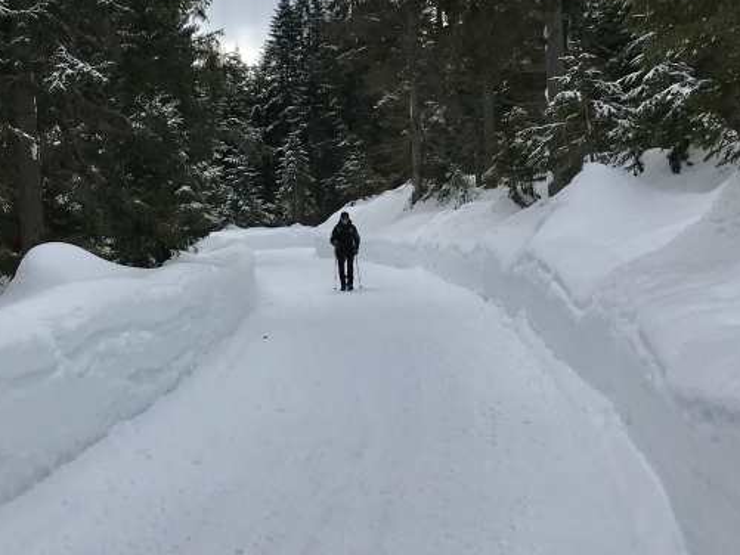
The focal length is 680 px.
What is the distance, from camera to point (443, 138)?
30744 millimetres

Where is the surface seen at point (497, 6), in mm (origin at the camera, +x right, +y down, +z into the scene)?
(2901, -6388, 15946)

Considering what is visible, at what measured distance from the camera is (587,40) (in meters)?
14.9

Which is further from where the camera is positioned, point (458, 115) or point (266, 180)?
point (266, 180)

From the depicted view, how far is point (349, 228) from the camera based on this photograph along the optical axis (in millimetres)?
14936

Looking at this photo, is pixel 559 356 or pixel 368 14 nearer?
pixel 559 356

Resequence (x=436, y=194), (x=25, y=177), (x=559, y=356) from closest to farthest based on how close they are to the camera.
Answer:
(x=559, y=356), (x=25, y=177), (x=436, y=194)

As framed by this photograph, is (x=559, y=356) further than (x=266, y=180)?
No

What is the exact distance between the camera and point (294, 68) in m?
54.1

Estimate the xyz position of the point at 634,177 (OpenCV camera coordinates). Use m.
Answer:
(4.79, -1.90, 13.04)

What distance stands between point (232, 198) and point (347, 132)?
9.79m

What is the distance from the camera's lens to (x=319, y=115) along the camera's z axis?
51152mm

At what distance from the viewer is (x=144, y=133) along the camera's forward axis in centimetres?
1234

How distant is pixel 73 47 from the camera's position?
36.2 ft

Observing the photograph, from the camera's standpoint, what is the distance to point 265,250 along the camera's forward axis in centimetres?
3367

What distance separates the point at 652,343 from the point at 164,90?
33.0ft

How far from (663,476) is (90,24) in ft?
35.2

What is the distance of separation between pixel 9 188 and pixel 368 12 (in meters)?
18.5

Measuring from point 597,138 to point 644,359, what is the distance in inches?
369

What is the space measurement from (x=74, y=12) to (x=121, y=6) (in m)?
1.08

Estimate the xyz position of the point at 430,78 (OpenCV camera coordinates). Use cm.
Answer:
(228, -794, 2691)

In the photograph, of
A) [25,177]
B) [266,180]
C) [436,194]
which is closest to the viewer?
[25,177]

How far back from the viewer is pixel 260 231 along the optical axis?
4209 cm
